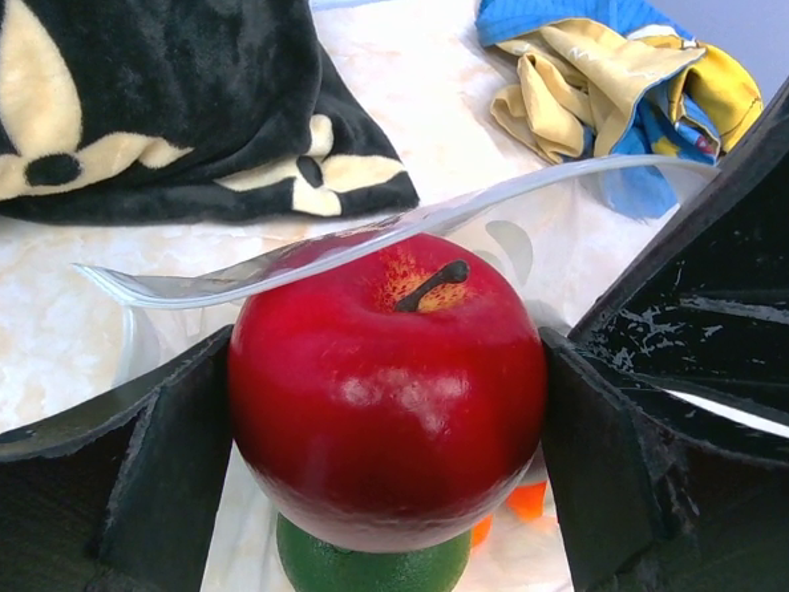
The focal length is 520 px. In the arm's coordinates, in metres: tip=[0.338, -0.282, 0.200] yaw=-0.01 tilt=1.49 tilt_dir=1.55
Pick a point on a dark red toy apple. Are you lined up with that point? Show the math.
Dark red toy apple: at (388, 373)
Going straight down, the gripper lands at: (388, 340)
Error right in the image ≈ -0.006 m
Error up in the image ≈ -0.027 m
Image right, in the arm's axes = (cos(yaw), sin(yaw)) = (cos(-0.01), sin(-0.01)) = (1.000, -0.010)
Image up, in the arm's axes = (-sin(yaw), cos(yaw)) = (0.010, 1.000)
Move = error right · image right + error up · image up = -0.006 · (1.000, -0.010) + (-0.027) · (0.010, 1.000) = (-0.006, -0.027) m
New position = tip + move = (0.338, -0.282) + (-0.006, -0.027) = (0.332, -0.309) m
Length of the move = √((-0.006)² + (-0.027)²) = 0.028 m
Lined up (within 0.02 m)? 0.028 ≥ 0.02, so no
